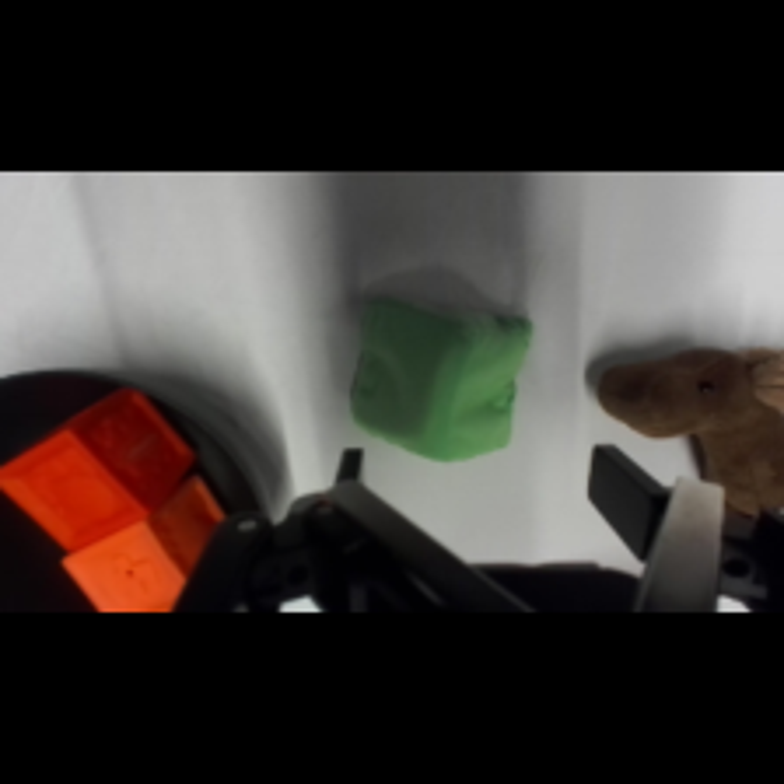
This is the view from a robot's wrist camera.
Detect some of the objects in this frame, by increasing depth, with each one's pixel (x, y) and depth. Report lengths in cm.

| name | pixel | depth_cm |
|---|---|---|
| orange plastic block | [106, 470] | 20.0 |
| green bean bag | [432, 386] | 21.1 |
| brown plush toy | [733, 404] | 21.4 |
| orange plastic block | [145, 568] | 21.8 |
| black bowl | [33, 579] | 23.8 |

